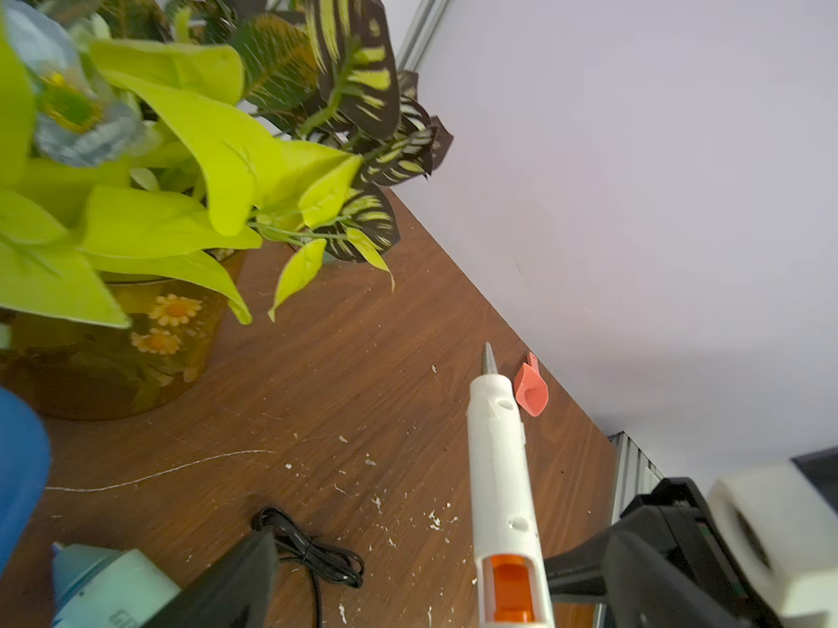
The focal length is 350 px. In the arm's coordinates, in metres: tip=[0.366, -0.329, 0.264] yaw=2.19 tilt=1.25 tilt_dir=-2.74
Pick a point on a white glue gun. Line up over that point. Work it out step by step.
White glue gun: pixel (515, 603)
Going straight down, the gripper lands at: (254, 620)
Gap right in the image ≈ 0.037 m
Gap up in the image ≈ -0.010 m (as if seen from straight overhead; perspective puts the point's pixel above the landing spot)
Image right, in the arm's axes = (cos(yaw), sin(yaw)) = (cos(2.19), sin(2.19)) = (-0.580, 0.814)
Image up, in the arm's axes = (-sin(yaw), cos(yaw)) = (-0.814, -0.580)
Move = gap right · image right + gap up · image up = 0.037 · (-0.580, 0.814) + (-0.010) · (-0.814, -0.580) = (-0.013, 0.036) m
New position = tip + move = (0.366, -0.329) + (-0.013, 0.036) = (0.353, -0.293) m
Distance to move = √((-0.013)² + 0.036²) = 0.038 m
Lined up to begin with (within 0.02 m)? 0.038 ≥ 0.02, so no
